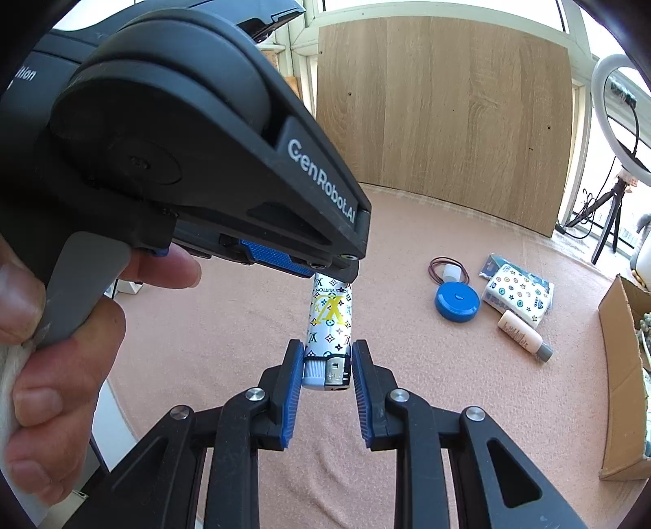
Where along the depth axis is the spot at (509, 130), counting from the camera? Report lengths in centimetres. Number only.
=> 30.4
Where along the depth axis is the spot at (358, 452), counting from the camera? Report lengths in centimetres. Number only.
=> 15.9
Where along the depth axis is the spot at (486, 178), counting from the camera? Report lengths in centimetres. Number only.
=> 37.9
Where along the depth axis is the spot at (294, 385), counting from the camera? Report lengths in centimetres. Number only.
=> 8.8
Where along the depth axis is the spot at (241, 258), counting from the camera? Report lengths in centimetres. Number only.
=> 12.8
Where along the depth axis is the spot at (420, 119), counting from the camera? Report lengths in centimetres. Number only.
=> 39.6
